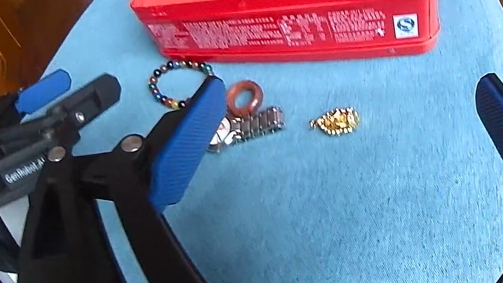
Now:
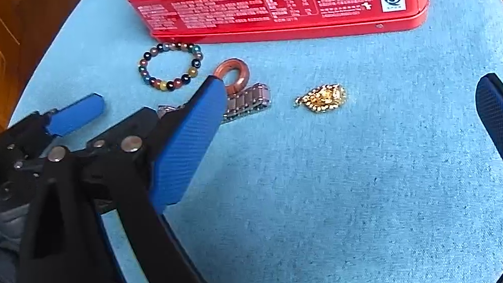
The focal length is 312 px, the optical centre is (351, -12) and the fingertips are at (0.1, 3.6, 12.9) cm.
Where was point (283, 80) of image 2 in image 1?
[297, 102]
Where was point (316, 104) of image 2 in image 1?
[330, 127]
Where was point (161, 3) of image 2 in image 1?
[172, 22]
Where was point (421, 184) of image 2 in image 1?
[432, 204]
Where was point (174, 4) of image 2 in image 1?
[186, 24]
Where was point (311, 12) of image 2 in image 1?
[325, 37]
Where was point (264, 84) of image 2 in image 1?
[278, 106]
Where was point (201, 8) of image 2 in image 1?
[214, 30]
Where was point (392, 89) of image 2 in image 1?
[404, 113]
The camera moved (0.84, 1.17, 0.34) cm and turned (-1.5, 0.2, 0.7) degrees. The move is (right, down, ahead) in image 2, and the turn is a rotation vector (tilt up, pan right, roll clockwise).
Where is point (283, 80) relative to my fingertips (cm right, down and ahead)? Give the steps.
Same point in image 1: (297, 102)
Lens distortion: small
With the camera's turn undone = (297, 102) rotated by (1.5, -0.2, -0.7) degrees = (298, 94)
Disparity in x = 298 − 283 = 15 px
Pixels from centre = 298 − 351 = -53 px
Depth = (focal length × move right − pixels from centre × move ahead) / disparity = (312 × 0.84 − (-53) × 0.34) / 15 = (262.08 − (-18.02)) / 15 = 280.1 / 15 = 18.7 cm
Right of the camera ≈ -4.2 cm
Down from the camera ≈ 5.7 cm
Offset = (right, down, depth) − fingertips = (-4.2, 5.7, 18.7) − (0.1, 3.6, 12.9) = (-4.3, 2.1, 5.8) cm
Between the fingers? no
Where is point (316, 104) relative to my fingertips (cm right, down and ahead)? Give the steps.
Same point in image 1: (330, 127)
Lens distortion: significant, but it mostly cancels in the depth
With the camera's turn undone = (330, 127) rotated by (1.5, -0.2, -0.7) degrees = (331, 118)
Disparity in x = 331 − 316 = 15 px
Pixels from centre = 331 − 351 = -20 px
Depth = (focal length × move right − pixels from centre × move ahead) / disparity = (312 × 0.84 − (-20) × 0.34) / 15 = (262.08 − (-6.8)) / 15 = 268.88 / 15 = 17.9 cm
Right of the camera ≈ -2.1 cm
Down from the camera ≈ 7.0 cm
Offset = (right, down, depth) − fingertips = (-2.1, 7.0, 17.9) − (0.1, 3.6, 12.9) = (-2.2, 3.4, 5.0) cm
Between the fingers? no
